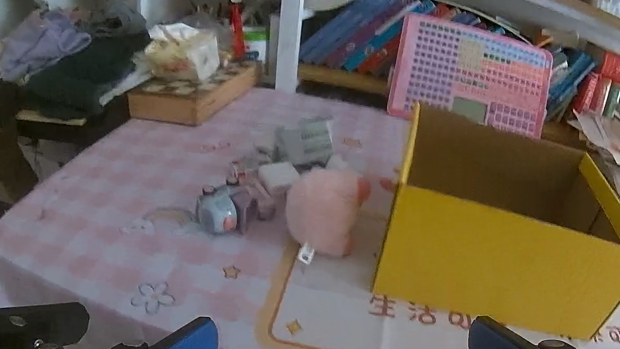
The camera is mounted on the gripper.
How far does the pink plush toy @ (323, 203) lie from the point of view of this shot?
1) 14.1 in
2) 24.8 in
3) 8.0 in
1)
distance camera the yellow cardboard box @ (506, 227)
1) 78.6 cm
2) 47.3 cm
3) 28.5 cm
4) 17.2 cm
3)
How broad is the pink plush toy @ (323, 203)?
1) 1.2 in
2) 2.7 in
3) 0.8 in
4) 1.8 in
2)
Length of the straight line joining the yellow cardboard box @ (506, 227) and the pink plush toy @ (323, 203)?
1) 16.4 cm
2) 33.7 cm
1)
